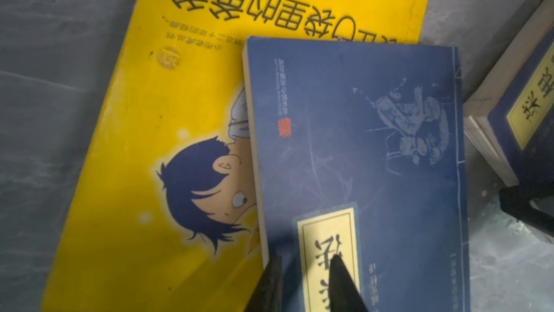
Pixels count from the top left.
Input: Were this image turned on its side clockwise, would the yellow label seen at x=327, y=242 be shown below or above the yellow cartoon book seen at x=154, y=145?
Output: below
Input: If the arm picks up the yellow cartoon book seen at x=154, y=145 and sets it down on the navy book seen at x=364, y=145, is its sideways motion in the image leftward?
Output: no
